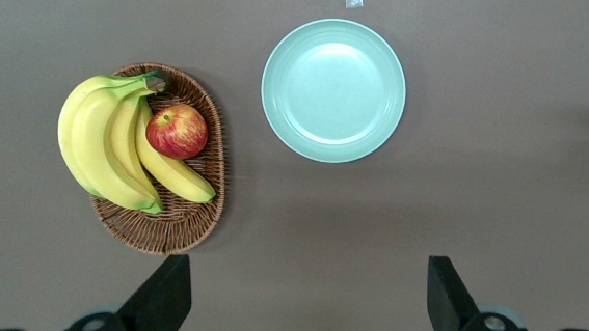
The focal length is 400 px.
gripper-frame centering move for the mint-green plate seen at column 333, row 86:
Right 0.7cm, then up 6.3cm.
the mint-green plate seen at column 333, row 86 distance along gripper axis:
41.0cm.
